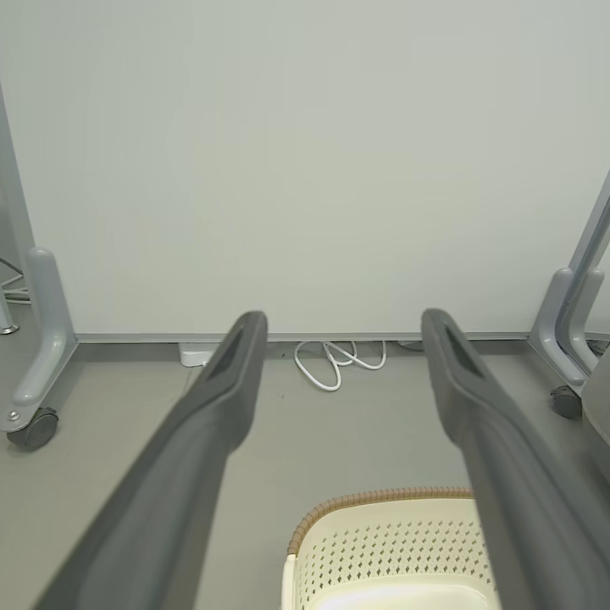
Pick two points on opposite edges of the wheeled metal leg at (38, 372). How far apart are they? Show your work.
Physical size ≈ 27.5 cm
Endpoints: (26, 448), (57, 268)
Apparent size = sqrt((57 - 26)^2 + (448 - 268)^2) = 183 px
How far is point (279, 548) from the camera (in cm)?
53.3
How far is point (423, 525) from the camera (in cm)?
47.4
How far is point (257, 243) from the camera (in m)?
0.694
